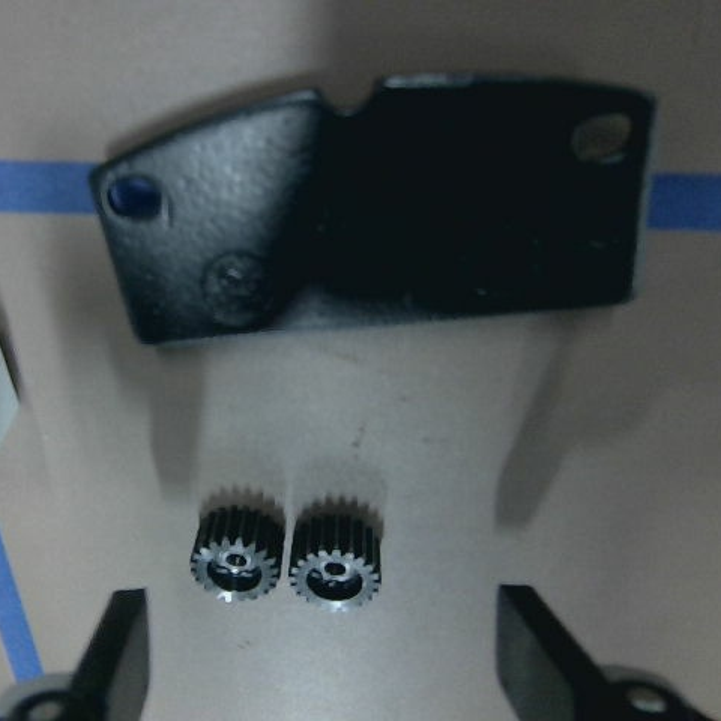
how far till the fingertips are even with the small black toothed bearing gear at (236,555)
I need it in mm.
14 mm

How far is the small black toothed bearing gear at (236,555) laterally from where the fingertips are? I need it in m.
left 0.020 m

